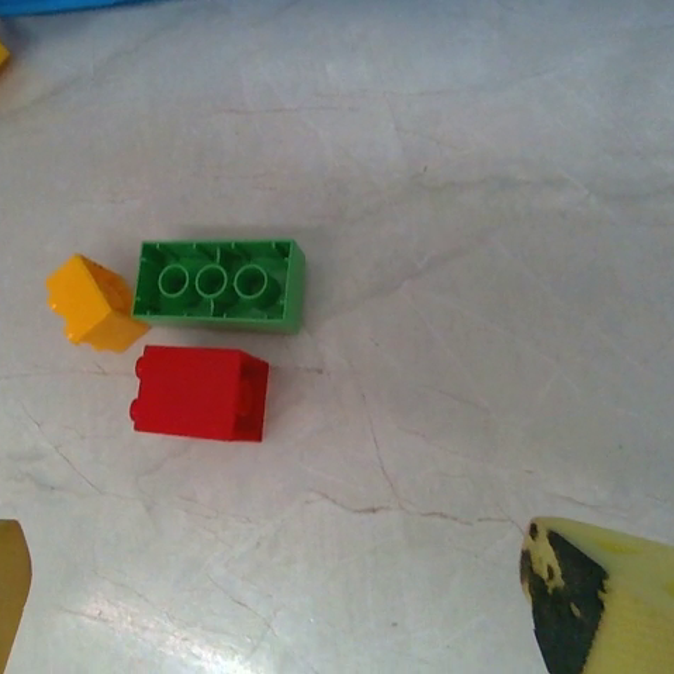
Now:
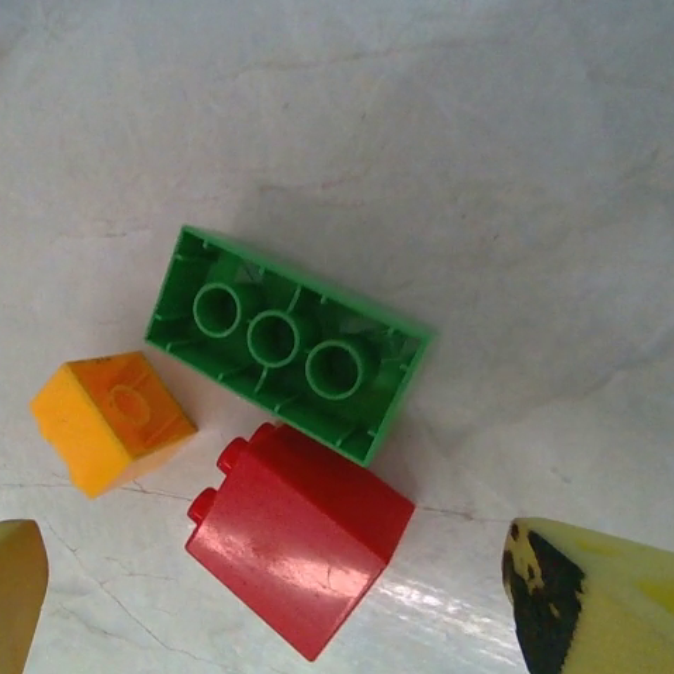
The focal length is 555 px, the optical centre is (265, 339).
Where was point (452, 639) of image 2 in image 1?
[304, 457]
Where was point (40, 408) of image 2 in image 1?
[52, 283]
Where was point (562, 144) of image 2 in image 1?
[382, 160]
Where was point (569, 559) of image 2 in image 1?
on the gripper
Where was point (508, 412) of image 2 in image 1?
[347, 305]
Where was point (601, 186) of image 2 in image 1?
[400, 182]
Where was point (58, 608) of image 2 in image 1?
[15, 473]
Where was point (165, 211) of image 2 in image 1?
[153, 189]
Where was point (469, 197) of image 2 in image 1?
[333, 186]
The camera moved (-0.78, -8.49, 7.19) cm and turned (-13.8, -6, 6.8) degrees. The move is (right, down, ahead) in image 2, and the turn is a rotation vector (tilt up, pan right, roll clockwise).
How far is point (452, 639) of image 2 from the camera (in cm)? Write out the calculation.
Match in image 1: (304, 457)
Lens distortion: small
Corrected for the turn = (304, 457) rotated by (13.8, 6, -6.8) degrees = (368, 314)
Disparity in y = 314 - 639 = -325 px
Pixels from centre = 314 - 339 = -25 px
Depth = (focal length × move down - pixels from centre × move ahead) / disparity = (555 × (-8.49) - (-25) × 7.19) / (-325) = (-4711.95 - (-179.75)) / (-325) = -4532.2 / (-325) = 13.9 cm
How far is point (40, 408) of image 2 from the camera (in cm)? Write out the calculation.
Match in image 1: (52, 283)
Lens distortion: small
Corrected for the turn = (52, 283) rotated by (13.8, 6, -6.8) degrees = (95, 170)
Disparity in y = 170 - 408 = -238 px
Pixels from centre = 170 - 339 = -169 px
Depth = (focal length × move down - pixels from centre × move ahead) / disparity = (555 × (-8.49) - (-169) × 7.19) / (-238) = (-4711.95 - (-1215.11)) / (-238) = -3496.84 / (-238) = 14.7 cm
